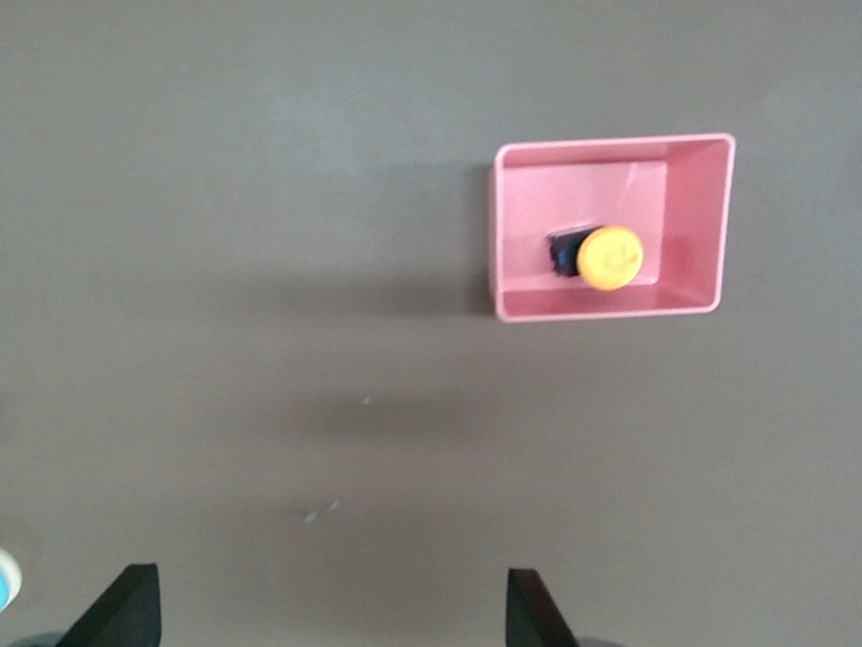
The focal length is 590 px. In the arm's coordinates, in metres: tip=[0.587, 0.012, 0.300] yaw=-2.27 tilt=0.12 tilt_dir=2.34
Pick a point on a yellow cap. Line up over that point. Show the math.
Yellow cap: pixel (609, 255)
Spot straight below the gripper: (364, 355)
Offset right in the picture ≈ 0.154 m
Offset up in the picture ≈ 0.078 m
Picture right, in the arm's axes = (cos(yaw), sin(yaw)) = (cos(-2.27), sin(-2.27)) = (-0.644, -0.765)
Picture up, in the arm's axes = (-sin(yaw), cos(yaw)) = (0.765, -0.644)
Move = offset right · picture right + offset up · picture up = 0.154 · (-0.644, -0.765) + 0.078 · (0.765, -0.644) = (-0.040, -0.168) m
Goal = tip + move = (0.587, 0.012) + (-0.040, -0.168) = (0.547, -0.156) m
Length of the move = √((-0.040)² + (-0.168)²) = 0.173 m
Lined up already (within 0.02 m)? 0.173 ≥ 0.02, so no
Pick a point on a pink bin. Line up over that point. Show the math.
Pink bin: pixel (659, 186)
Spot straight below the gripper: (364, 355)
Offset right in the picture ≈ 0.218 m
Offset up in the picture ≈ 0.123 m
Picture right, in the arm's axes = (cos(yaw), sin(yaw)) = (cos(-2.27), sin(-2.27)) = (-0.644, -0.765)
Picture up, in the arm's axes = (-sin(yaw), cos(yaw)) = (0.765, -0.644)
Move = offset right · picture right + offset up · picture up = 0.218 · (-0.644, -0.765) + 0.123 · (0.765, -0.644) = (-0.046, -0.246) m
Goal = tip + move = (0.587, 0.012) + (-0.046, -0.246) = (0.541, -0.234) m
Length of the move = √((-0.046)² + (-0.246)²) = 0.250 m
Lined up already (within 0.02 m)? 0.250 ≥ 0.02, so no
